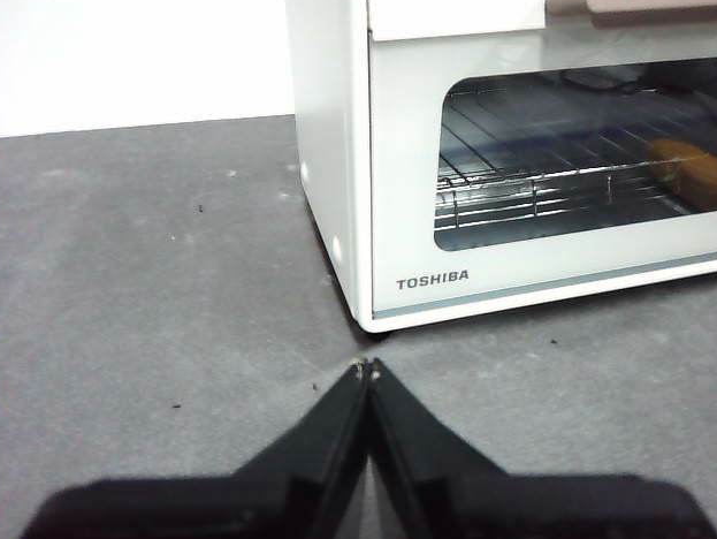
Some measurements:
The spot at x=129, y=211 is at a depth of 18.8in.
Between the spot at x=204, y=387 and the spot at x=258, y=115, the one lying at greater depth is the spot at x=258, y=115.
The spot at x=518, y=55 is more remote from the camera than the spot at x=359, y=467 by 4.4in.
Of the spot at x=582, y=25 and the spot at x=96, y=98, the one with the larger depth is the spot at x=96, y=98.
